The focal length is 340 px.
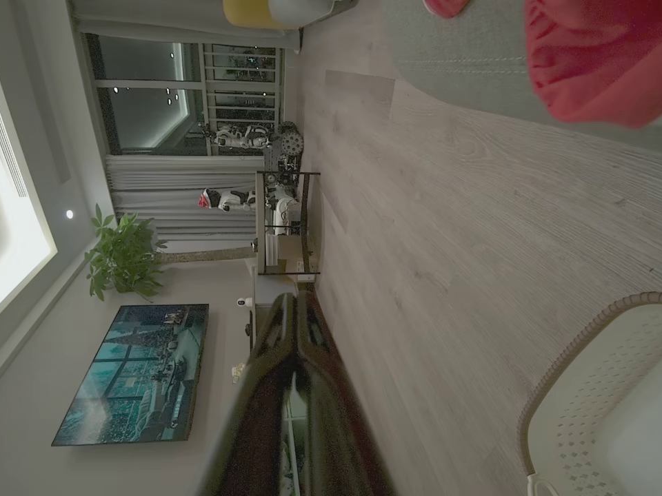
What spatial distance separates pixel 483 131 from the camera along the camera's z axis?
0.76 m

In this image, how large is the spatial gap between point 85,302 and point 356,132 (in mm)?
2736

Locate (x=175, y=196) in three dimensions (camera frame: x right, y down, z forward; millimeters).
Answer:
(-1686, -557, 3606)

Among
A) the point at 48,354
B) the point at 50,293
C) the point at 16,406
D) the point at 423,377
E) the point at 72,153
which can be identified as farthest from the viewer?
the point at 72,153

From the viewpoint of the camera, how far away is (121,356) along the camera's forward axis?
222.9 centimetres

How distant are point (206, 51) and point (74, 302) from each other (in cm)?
268.3

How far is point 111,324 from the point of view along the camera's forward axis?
2.54 metres

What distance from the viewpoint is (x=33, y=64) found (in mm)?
2852

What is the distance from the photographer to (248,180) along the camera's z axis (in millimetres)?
3696

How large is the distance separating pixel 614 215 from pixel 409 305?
2.243 feet

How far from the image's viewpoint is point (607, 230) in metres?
0.52

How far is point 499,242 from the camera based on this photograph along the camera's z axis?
2.394 ft

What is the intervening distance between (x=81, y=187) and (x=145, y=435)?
290.2cm

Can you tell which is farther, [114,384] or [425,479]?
[114,384]

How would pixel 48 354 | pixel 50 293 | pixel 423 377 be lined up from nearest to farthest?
pixel 423 377 < pixel 48 354 < pixel 50 293

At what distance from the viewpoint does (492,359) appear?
76.1cm

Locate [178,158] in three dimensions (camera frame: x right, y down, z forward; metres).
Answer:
(-1.627, -0.961, 3.544)

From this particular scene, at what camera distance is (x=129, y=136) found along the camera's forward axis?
3603 mm

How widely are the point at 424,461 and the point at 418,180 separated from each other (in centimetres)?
84.3

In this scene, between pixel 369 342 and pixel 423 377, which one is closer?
pixel 423 377

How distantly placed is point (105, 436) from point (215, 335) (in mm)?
919

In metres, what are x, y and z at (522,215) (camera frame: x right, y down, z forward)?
(0.347, -0.058, 0.669)

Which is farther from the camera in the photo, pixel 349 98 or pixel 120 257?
pixel 120 257
